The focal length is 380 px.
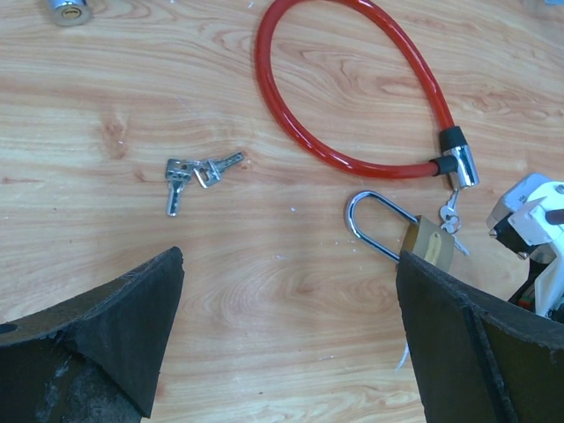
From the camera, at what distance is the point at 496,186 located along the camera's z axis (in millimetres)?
406

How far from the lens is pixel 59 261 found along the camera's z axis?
239 mm

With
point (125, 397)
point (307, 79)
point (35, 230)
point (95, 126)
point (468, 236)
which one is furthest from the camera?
point (468, 236)

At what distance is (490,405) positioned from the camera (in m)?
0.078

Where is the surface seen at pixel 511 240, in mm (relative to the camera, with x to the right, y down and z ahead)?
(131, 16, 212)

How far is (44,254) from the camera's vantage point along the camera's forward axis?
23.6cm

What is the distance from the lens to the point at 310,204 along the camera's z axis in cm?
31.3

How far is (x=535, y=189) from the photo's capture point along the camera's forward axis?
212mm

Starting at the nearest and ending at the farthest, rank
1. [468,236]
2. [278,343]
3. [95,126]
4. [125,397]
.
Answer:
[125,397]
[95,126]
[278,343]
[468,236]

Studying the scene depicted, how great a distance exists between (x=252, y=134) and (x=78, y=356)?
24.3cm

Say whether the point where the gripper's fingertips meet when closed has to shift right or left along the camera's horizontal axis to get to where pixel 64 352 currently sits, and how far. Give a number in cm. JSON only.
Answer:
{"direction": "left", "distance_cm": 4.3}

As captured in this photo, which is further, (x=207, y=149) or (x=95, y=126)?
(x=207, y=149)

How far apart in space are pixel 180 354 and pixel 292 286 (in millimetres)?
94

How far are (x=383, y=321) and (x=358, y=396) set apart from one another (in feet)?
0.211

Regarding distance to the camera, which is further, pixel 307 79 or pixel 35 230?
pixel 307 79

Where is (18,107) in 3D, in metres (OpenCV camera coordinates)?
(-0.166, -0.065, 0.242)

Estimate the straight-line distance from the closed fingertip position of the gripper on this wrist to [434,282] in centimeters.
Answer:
5.7

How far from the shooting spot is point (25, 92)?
0.804ft

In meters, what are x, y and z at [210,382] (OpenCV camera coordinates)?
(-0.049, 0.118, 0.262)

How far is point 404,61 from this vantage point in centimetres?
37.8

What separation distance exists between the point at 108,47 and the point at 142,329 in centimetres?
23.3

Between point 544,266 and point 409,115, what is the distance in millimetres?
198

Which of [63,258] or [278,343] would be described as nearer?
[63,258]

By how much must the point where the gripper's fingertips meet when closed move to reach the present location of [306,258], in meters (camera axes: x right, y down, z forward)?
(0.017, 0.019, 0.155)

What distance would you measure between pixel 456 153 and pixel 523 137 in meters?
0.142

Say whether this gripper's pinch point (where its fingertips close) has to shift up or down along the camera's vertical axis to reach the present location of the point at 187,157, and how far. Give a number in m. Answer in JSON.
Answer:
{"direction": "up", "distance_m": 0.058}

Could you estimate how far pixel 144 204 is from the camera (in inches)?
10.36
